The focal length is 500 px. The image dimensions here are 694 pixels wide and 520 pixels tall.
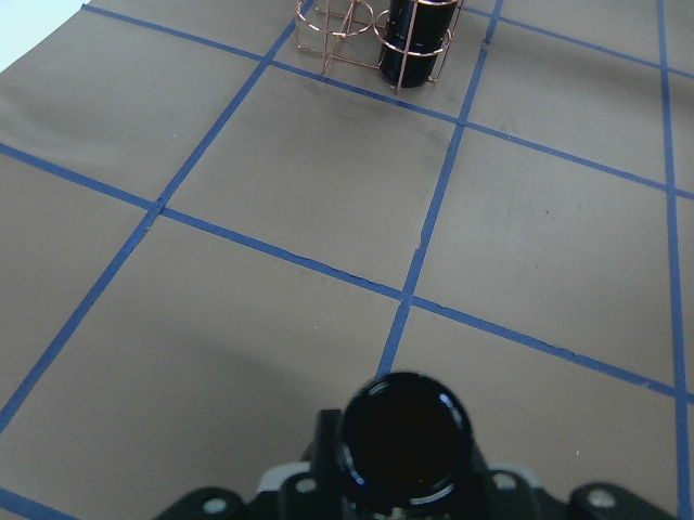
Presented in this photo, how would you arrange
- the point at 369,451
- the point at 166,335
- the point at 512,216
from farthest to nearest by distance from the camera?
1. the point at 512,216
2. the point at 166,335
3. the point at 369,451

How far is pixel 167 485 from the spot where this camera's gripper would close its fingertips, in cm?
24.0

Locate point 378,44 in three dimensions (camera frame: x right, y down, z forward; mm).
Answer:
(34, -271, 634)

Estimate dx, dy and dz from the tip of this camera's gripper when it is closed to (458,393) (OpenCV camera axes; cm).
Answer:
(7.1, 4.7, 23.1)

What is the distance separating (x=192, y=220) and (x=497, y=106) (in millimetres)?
376

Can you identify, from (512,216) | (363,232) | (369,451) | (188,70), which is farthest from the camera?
(188,70)

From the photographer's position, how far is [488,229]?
0.489m

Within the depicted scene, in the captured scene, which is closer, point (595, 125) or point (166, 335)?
point (166, 335)

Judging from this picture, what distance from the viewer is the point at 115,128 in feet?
1.658

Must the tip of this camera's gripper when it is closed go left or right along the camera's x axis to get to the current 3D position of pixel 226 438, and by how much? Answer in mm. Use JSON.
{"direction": "left", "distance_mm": 101}

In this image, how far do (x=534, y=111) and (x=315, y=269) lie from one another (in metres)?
0.349

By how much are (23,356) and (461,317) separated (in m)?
0.344

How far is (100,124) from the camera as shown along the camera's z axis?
507 millimetres

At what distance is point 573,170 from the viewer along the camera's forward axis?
54.9 centimetres

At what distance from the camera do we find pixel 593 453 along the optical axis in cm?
38.0

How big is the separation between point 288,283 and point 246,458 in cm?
14.5

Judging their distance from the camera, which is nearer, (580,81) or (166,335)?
(166,335)

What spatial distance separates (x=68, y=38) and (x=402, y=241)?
454mm

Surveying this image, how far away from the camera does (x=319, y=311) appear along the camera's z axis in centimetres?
41.9

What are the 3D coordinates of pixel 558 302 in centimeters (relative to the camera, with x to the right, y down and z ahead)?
(18.7, 3.9, 45.2)

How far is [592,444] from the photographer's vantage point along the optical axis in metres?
0.384

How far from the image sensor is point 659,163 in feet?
1.881

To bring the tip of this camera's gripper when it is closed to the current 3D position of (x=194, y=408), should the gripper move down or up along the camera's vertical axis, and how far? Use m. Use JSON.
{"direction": "down", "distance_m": 0.051}

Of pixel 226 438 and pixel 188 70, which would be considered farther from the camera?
pixel 188 70

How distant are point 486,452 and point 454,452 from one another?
283mm

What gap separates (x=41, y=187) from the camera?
0.455 m

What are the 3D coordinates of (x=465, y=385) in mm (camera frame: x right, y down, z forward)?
(90, 100, 398)
